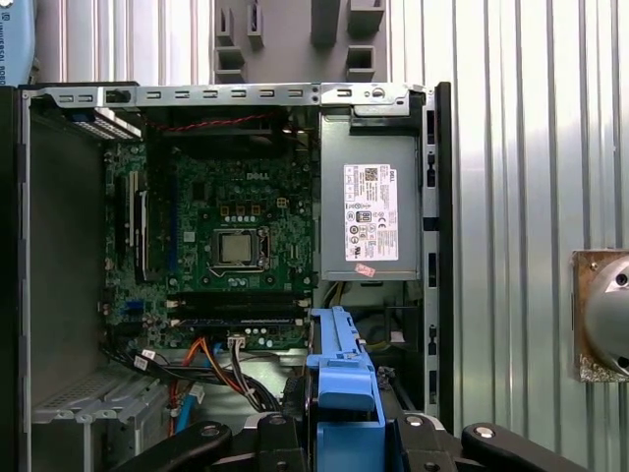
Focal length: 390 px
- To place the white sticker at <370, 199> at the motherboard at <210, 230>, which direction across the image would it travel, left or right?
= left
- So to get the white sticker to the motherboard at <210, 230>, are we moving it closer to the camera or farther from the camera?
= farther
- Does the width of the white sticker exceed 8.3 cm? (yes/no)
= No.
